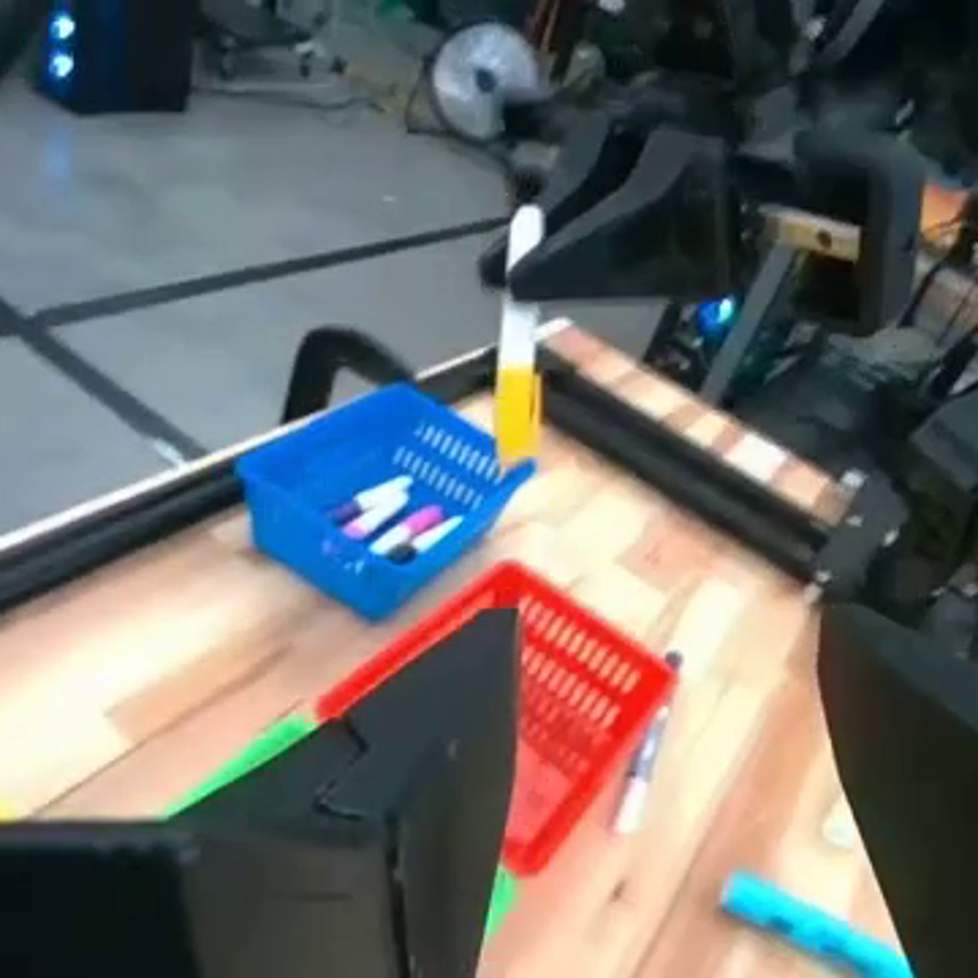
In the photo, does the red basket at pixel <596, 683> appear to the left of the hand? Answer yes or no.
Yes.
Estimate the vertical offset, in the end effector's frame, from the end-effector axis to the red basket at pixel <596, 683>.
Go 20.0cm down.
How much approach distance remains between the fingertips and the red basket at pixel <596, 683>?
I'd say 31.5cm.
